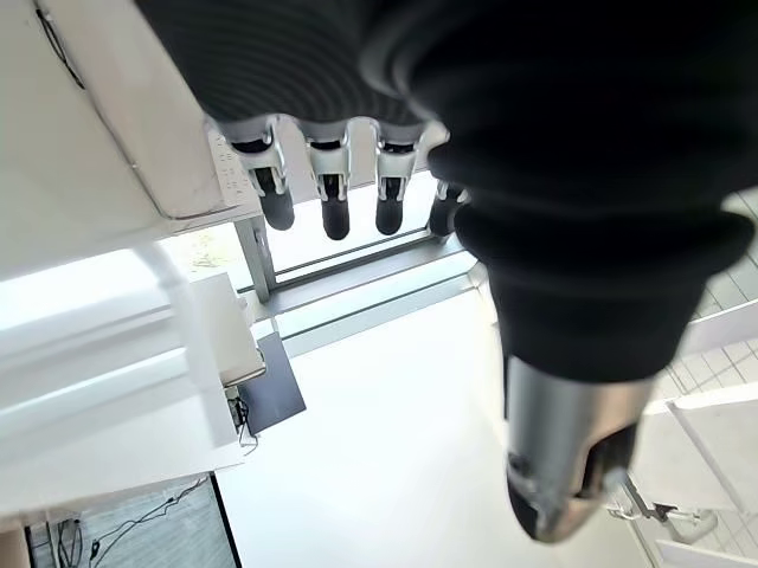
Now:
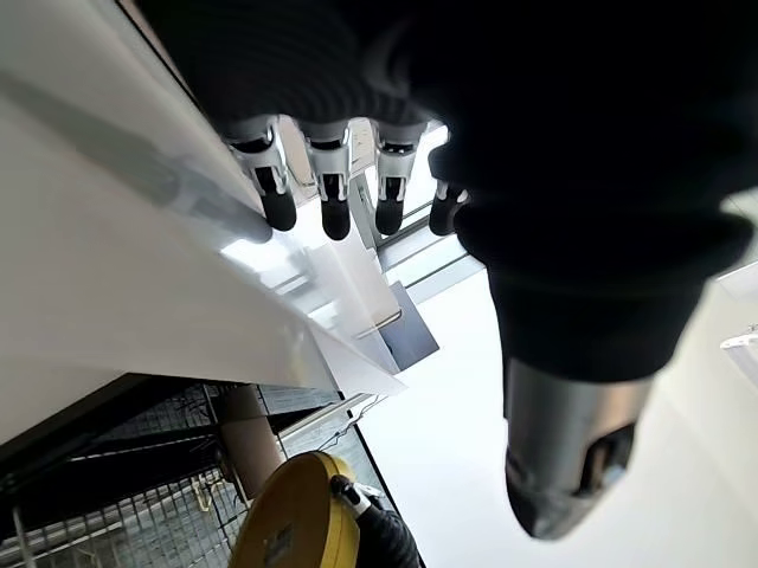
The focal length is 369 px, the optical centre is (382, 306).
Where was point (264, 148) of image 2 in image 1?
on the gripper
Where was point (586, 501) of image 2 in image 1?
on the gripper
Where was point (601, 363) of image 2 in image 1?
on the gripper
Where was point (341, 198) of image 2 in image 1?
on the gripper
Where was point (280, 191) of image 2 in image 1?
on the gripper
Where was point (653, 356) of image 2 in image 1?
on the gripper
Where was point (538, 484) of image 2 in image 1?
on the gripper
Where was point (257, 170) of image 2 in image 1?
on the gripper
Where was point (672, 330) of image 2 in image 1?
on the gripper
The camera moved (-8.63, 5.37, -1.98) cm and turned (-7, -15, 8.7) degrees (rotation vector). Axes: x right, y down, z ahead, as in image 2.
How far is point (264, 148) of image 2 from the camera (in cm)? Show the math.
In image 1: it moves with the camera, so can't triangulate
Depth ≈ 12.4 cm
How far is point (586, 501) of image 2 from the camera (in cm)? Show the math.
In image 1: it moves with the camera, so can't triangulate
Depth ≈ 8.8 cm
